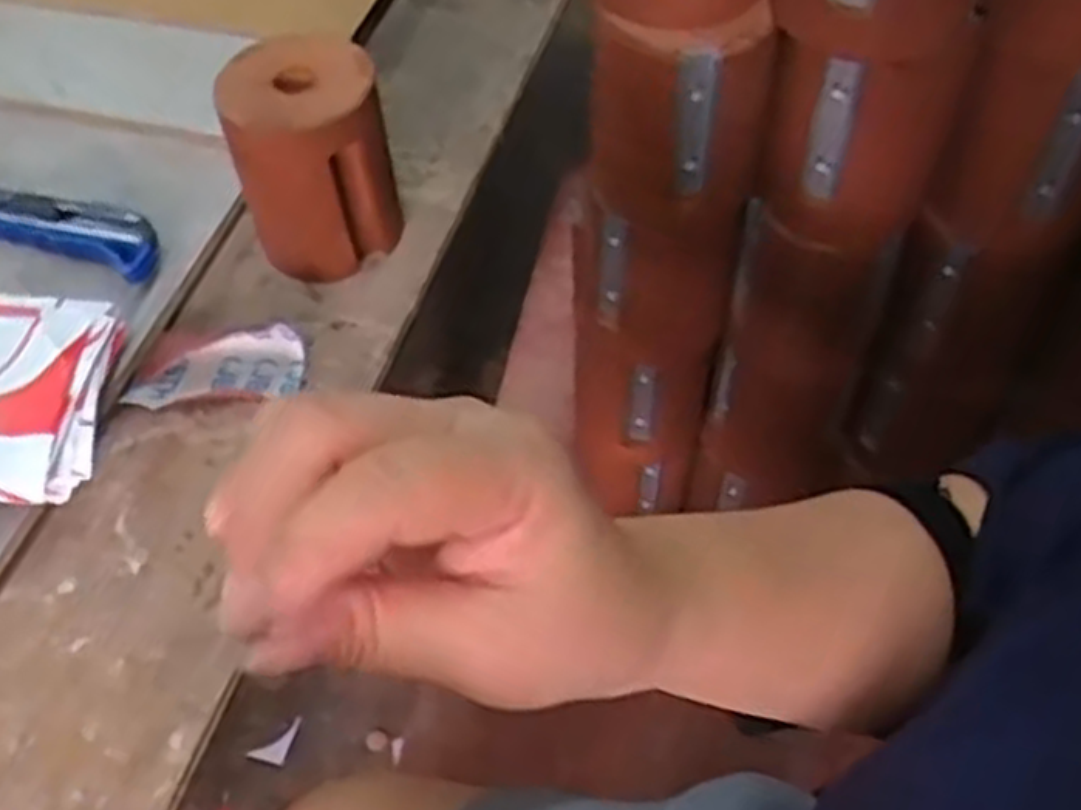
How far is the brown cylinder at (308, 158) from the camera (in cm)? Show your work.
Endpoints: (286, 35), (333, 282)
Physical size ≈ 13.1 cm
Size in pixels = √((333 − 286)² + (282 − 35)²) = 251 px
Focal length ≈ 1130 px
Depth = focal length × physical size ÷ size in pixels = 1130 × 13.1 ÷ 251 = 59.0 cm
